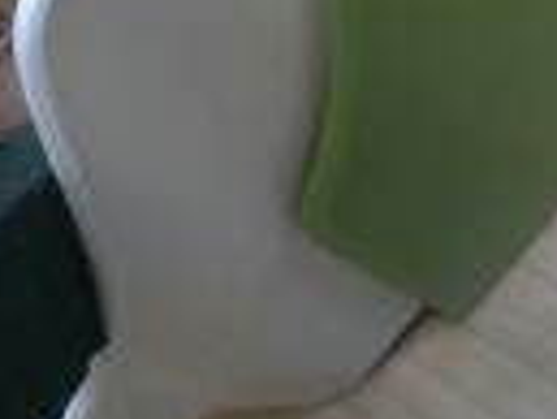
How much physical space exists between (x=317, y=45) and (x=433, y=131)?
32mm

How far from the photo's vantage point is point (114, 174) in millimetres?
83

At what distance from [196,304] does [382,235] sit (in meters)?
0.036

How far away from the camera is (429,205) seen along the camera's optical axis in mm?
137

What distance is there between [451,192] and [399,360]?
0.153ft

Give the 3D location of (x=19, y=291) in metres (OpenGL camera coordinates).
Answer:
(-0.020, -0.006, -0.077)

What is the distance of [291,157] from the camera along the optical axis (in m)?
0.111

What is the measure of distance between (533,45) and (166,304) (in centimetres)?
7.0

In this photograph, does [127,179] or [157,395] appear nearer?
[127,179]

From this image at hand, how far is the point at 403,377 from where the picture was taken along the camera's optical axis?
17.3 cm

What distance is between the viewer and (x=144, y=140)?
0.083 metres

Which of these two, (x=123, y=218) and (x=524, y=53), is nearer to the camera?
(x=123, y=218)

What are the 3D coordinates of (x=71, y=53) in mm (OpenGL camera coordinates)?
(-16, 12, -73)

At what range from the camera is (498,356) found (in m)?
0.172

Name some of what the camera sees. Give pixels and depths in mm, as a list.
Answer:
- white wall (187,144): 87 mm

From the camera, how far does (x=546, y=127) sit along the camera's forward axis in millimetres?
156

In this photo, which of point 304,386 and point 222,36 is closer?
point 222,36

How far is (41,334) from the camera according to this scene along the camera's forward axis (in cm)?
8.1
